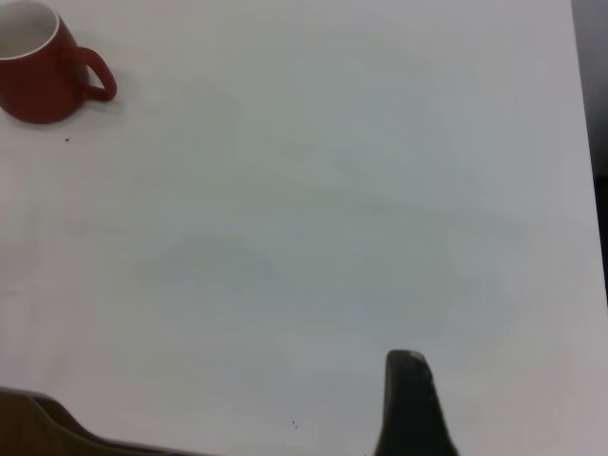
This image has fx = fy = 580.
(1) How far does the spot at (233, 22) lie from the point of view of this shot (metres)? No need to be exact.
Solution: 0.65 m
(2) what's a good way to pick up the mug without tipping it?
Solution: grip the handle and keep it level
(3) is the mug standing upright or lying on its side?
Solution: standing upright
(4) How far into the scene is the red cup at (37, 82), counting from the camera (metres)? No need to be exact.
Solution: 0.53 m
(5) The spot at (200, 361) and the spot at (40, 147): which one is nearer to the camera?
Solution: the spot at (200, 361)
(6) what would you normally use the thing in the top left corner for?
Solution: drinking hot drinks
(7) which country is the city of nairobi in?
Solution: kenya
(8) The spot at (476, 203) is how far from the camera (metres)? No need to be exact.
Solution: 0.55 m
